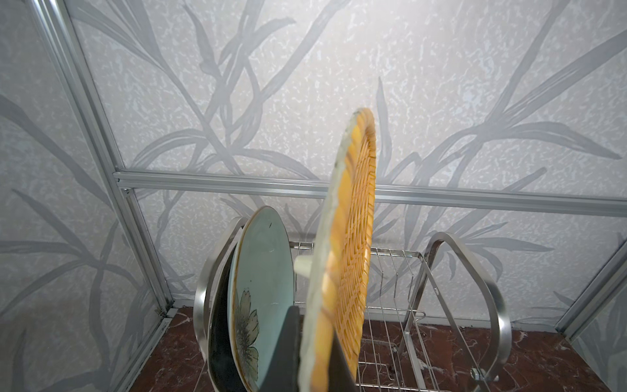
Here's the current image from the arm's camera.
Are the camera and point (93, 201) separated by more than 12 inches?
[a] Yes
[b] No
Answer: [a] Yes
how about point (274, 47), is it farther than 7 inches from the camera
[a] No
[b] Yes
Answer: [b] Yes
Which of point (194, 166) or point (176, 237) is the shorter distance from the camera?
[a] point (194, 166)
[b] point (176, 237)
Answer: [a] point (194, 166)
How far away from the viewer does point (442, 154) sit?
[a] 4.0 inches
[b] 18.3 inches
[c] 8.6 inches
[d] 38.9 inches
Answer: [b] 18.3 inches
